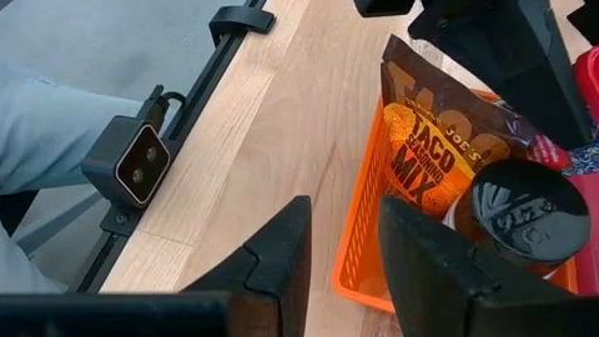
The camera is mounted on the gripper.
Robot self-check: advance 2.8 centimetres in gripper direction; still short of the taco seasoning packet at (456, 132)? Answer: Yep
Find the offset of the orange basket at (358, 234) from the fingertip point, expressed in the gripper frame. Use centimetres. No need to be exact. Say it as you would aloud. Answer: Right two centimetres, down seven centimetres, forward ten centimetres
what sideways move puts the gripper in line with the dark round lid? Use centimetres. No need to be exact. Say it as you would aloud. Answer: Right seven centimetres
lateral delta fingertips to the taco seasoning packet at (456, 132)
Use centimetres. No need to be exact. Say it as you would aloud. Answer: Right five centimetres
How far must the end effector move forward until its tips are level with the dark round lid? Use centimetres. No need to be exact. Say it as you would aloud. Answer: Three centimetres
